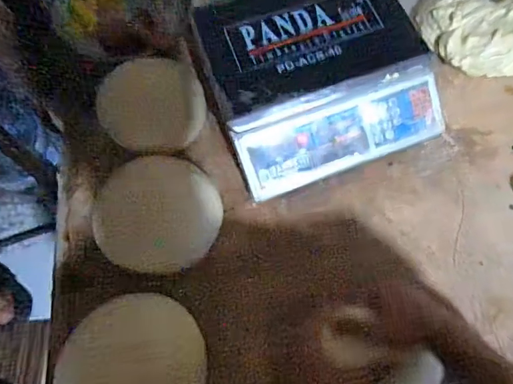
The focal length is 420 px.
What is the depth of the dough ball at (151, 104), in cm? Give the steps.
Edges: (95, 104), (206, 104)
Actual size ≈ 17.5 cm
Size in the image = 206 − 95 = 111 px
Distance from the camera = focal length × actual size ÷ size in the image = 420 × 17.5 ÷ 111 = 66.2 cm
